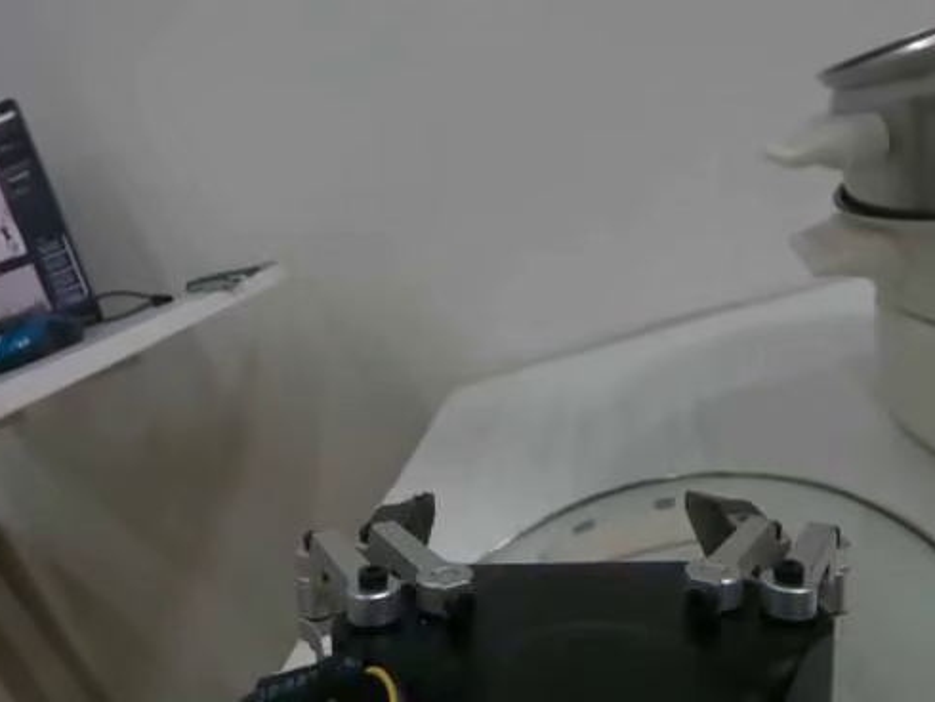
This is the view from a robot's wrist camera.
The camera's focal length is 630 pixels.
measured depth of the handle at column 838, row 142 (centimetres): 29.8
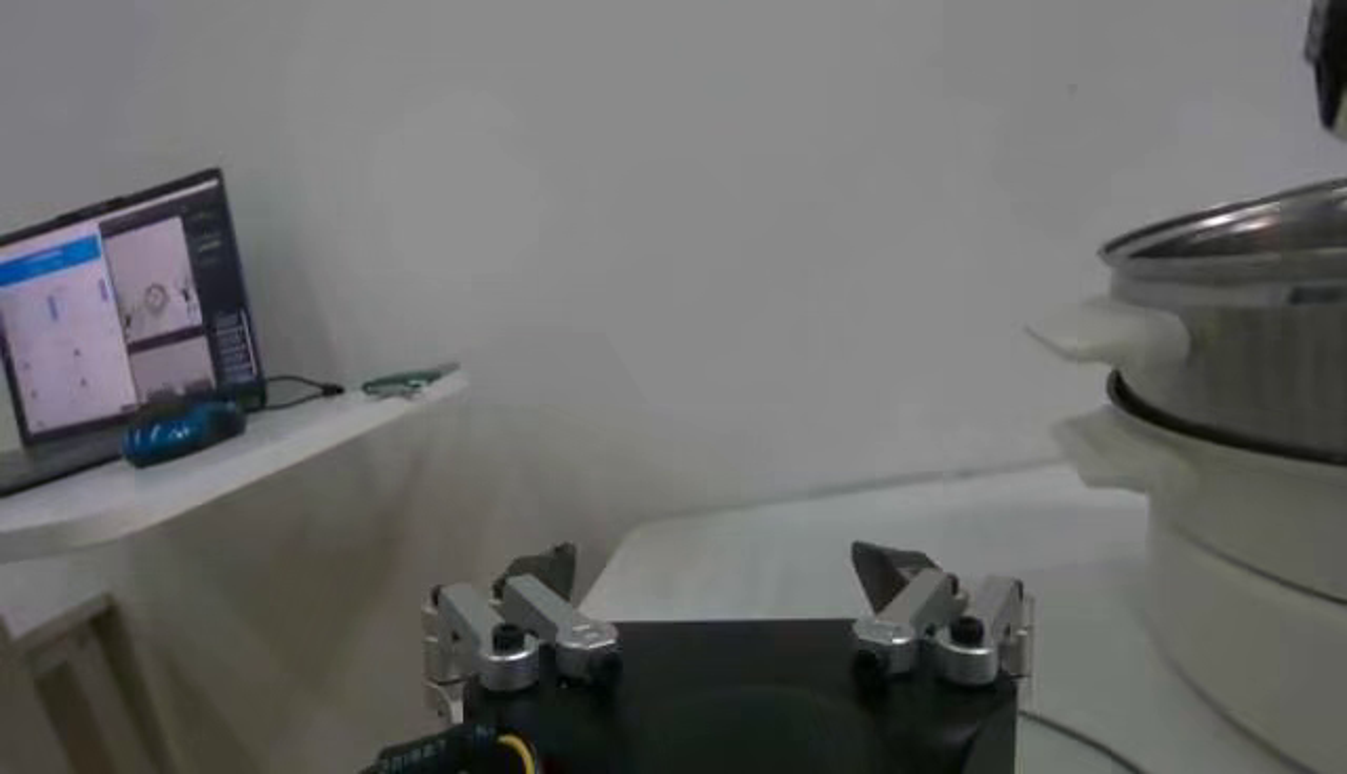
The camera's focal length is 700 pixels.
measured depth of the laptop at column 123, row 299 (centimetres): 78.6
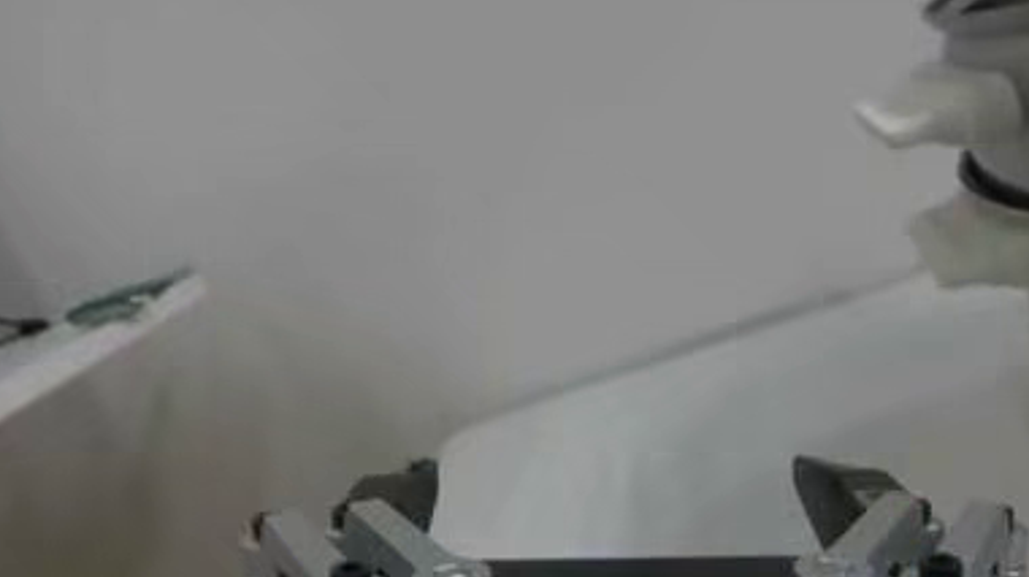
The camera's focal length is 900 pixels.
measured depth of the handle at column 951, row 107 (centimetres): 31.1
